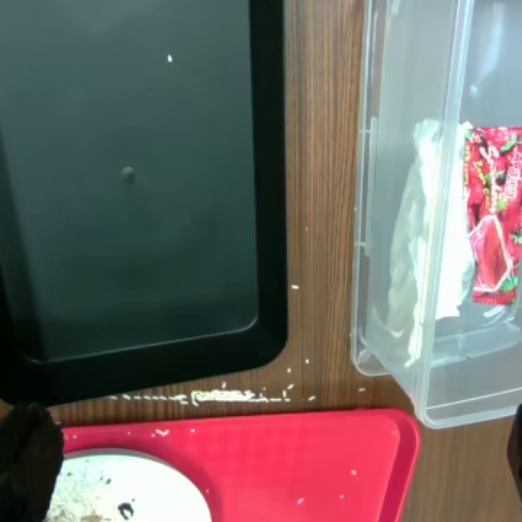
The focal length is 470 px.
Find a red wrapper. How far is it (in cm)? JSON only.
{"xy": [502, 147], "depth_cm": 33.5}
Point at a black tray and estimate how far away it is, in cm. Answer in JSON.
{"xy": [105, 138], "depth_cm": 28.7}
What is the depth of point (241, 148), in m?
0.315
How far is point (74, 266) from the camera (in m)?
0.304
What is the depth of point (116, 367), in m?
0.326
